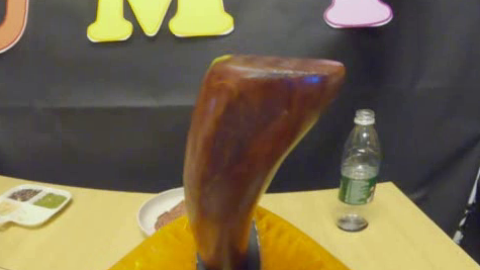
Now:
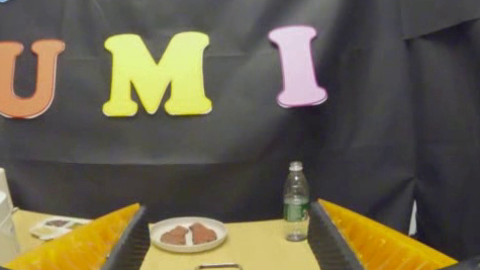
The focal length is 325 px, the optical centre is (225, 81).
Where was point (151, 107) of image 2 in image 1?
[150, 28]
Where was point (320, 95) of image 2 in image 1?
[383, 14]
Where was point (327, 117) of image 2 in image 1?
[388, 47]
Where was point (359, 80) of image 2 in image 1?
[427, 1]
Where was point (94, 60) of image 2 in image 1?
out of view
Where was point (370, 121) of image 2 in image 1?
[441, 57]
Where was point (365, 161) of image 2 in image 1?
[432, 109]
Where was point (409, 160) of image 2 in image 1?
out of view
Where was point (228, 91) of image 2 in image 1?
[256, 4]
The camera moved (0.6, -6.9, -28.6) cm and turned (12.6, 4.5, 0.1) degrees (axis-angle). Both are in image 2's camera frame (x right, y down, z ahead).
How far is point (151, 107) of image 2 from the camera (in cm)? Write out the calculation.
In image 1: (150, 28)
Lens distortion: too large to triangulate
Depth by eye ≈ 100.7 cm
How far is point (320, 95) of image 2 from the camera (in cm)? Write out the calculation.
In image 1: (383, 14)
Lens distortion: too large to triangulate
Depth by eye ≈ 103.4 cm
